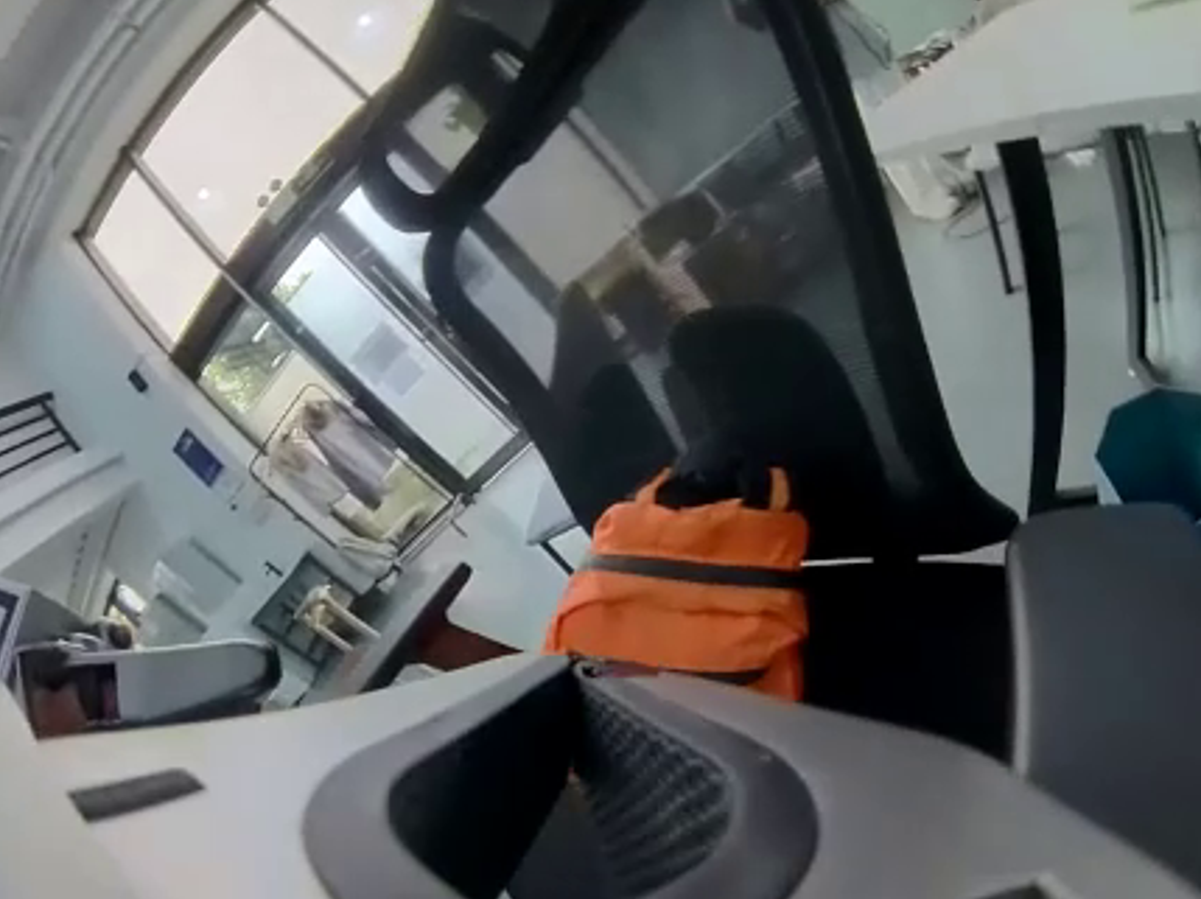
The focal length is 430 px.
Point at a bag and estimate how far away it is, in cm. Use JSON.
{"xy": [676, 589], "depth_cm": 30.4}
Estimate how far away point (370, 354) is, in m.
3.007
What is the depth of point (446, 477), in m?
3.370
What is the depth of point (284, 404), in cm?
300.8
